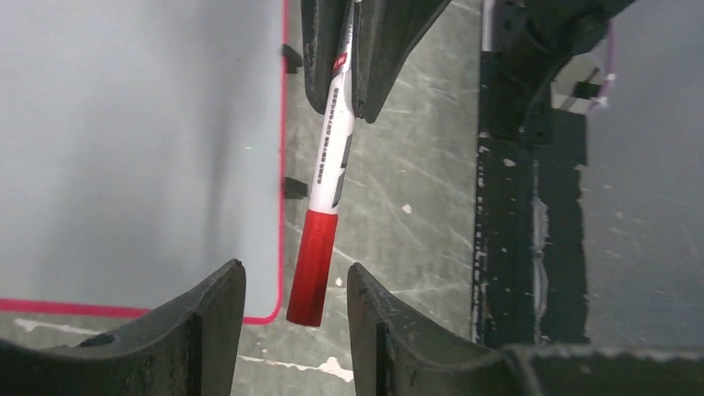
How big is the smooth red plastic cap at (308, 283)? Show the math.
Real size ≈ 3.7 cm
Edge pixels: (302, 324), (321, 213)
Size in the image = √((321 − 302)² + (324 − 213)²) = 113 px
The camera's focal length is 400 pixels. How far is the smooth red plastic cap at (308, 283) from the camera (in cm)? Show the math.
Depth = focal length × real size ÷ size in the image = 400 × 3.7 ÷ 113 = 13.1 cm
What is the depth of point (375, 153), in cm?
43.7
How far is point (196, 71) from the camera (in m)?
0.316
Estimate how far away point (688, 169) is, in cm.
44.8
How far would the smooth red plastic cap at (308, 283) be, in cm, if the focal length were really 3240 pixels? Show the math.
Depth = focal length × real size ÷ size in the image = 3240 × 3.7 ÷ 113 = 106.1 cm
